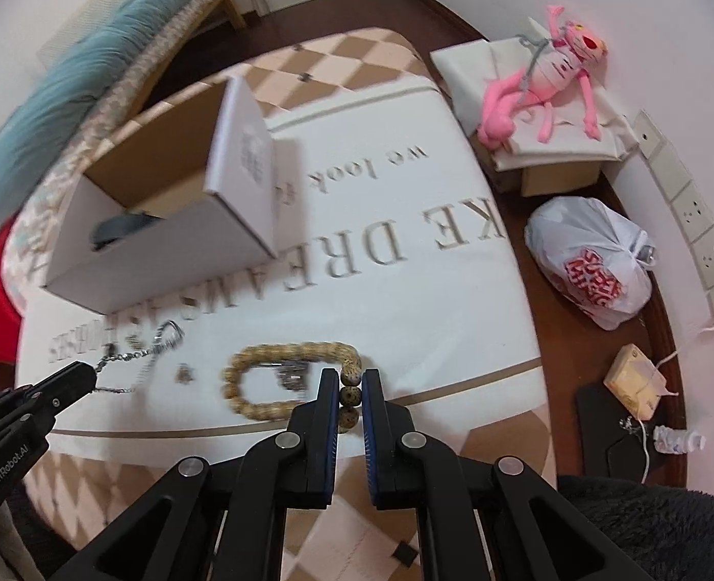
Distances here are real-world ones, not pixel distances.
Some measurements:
dist the spot at (x=597, y=336) to the spot at (x=447, y=216): 588 mm
dist the spot at (x=206, y=174) to the spot at (x=272, y=88): 121 mm
dist the spot at (x=394, y=28) to the spot at (x=270, y=421): 1580 mm
depth separation the spot at (x=270, y=421) to the spot at (x=206, y=174): 75 mm
the spot at (x=272, y=88) distance to camera: 265 mm
